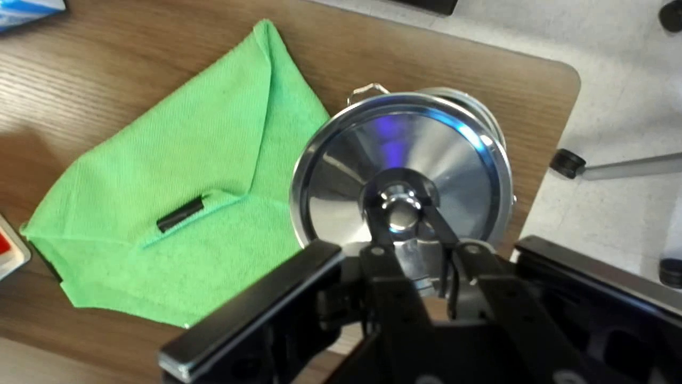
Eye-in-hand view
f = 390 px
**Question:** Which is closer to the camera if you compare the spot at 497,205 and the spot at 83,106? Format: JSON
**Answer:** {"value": "spot at 497,205"}

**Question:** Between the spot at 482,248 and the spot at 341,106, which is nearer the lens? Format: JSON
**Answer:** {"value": "spot at 482,248"}

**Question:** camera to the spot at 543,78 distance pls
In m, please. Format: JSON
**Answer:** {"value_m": 0.299}

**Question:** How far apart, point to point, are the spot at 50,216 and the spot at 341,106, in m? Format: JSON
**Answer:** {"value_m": 0.271}

